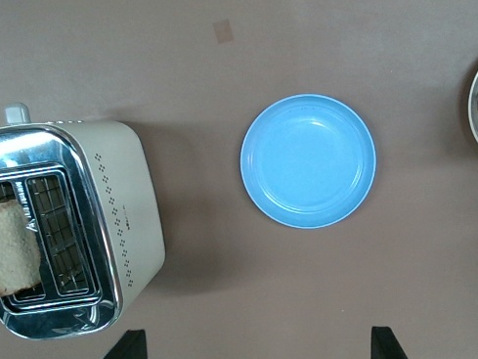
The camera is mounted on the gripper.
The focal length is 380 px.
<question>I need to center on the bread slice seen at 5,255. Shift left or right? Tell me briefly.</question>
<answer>For the bread slice seen at 5,255, it's left.</answer>
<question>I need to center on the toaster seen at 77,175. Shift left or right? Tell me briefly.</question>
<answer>For the toaster seen at 77,175, it's left.</answer>
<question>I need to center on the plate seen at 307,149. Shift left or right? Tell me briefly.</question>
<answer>For the plate seen at 307,149, it's right.</answer>
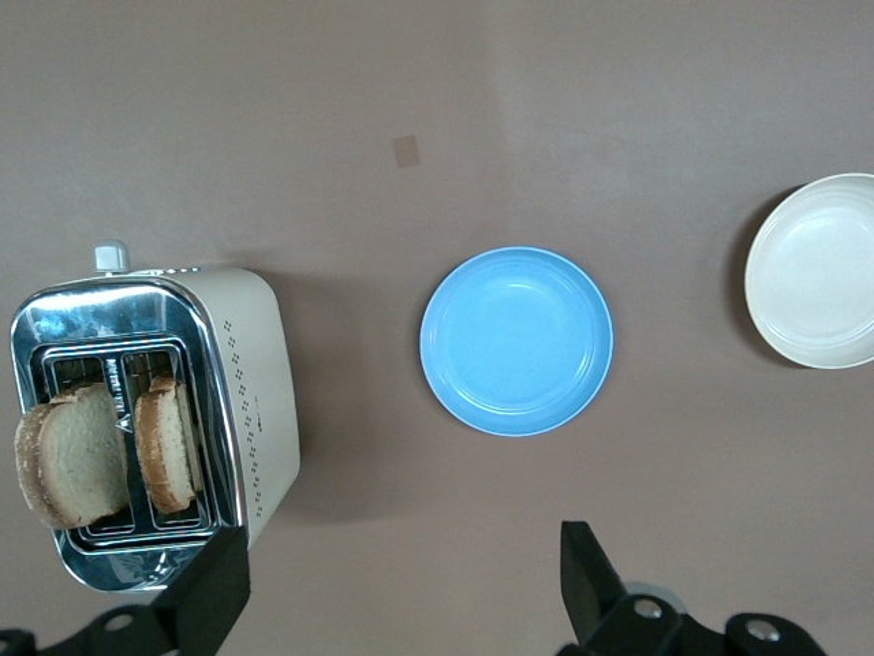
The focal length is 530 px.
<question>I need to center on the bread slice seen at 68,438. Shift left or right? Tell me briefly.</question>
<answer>For the bread slice seen at 68,438, it's left.</answer>
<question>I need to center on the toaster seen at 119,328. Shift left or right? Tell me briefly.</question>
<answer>For the toaster seen at 119,328, it's left.</answer>
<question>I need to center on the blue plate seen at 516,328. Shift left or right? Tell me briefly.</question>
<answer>For the blue plate seen at 516,328, it's right.</answer>
